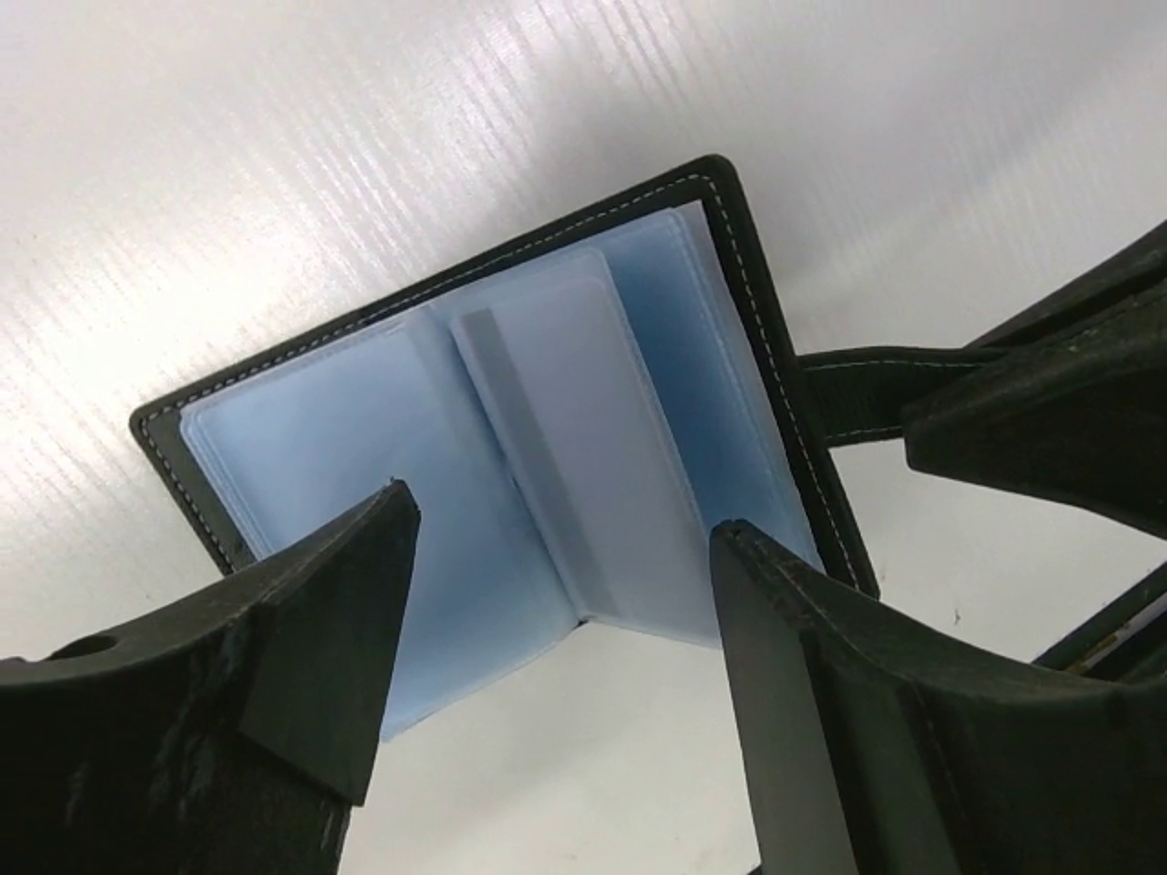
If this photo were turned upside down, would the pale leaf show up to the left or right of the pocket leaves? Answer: left
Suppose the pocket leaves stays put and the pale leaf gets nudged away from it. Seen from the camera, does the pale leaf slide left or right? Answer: right
